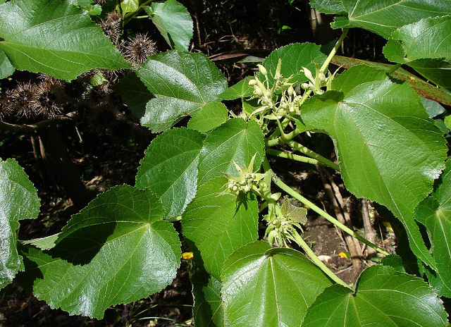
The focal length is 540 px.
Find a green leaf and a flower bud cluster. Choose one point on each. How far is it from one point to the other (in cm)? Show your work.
Green leaf: pixel (381, 145), depth ≈ 46.6 cm
Flower bud cluster: pixel (269, 94), depth ≈ 45.5 cm
Offset in the image plane ≈ 10.6 cm
Depth offset = 46.6 - 45.5 = 1.1 cm
Distance = sqrt(offset in the image plane^2 + depth offset^2) = sqrt(10.6^2 + 1.1^2) = 10.7 cm
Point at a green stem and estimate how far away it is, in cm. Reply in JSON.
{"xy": [325, 215], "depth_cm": 51.4}
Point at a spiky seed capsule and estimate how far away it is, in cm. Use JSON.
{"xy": [139, 48], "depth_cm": 61.5}
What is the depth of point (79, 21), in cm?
48.9
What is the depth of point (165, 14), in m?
0.654
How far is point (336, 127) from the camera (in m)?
0.470
